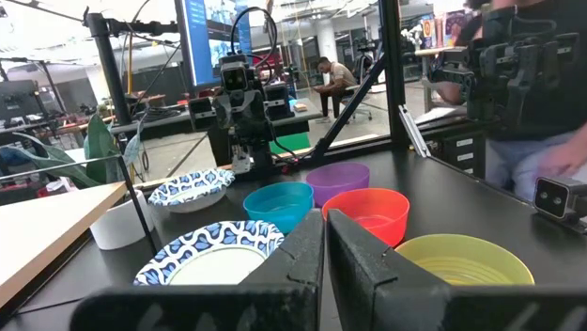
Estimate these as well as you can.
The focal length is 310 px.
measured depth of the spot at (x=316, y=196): 0.54 metres
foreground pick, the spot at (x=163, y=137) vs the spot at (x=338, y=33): the spot at (x=163, y=137)
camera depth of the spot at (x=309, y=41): 4.09 metres
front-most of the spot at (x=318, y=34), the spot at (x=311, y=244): the spot at (x=311, y=244)
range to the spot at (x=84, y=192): 0.36 metres
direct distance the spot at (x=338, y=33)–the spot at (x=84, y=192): 4.19 metres
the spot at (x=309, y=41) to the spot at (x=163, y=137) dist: 3.35 metres
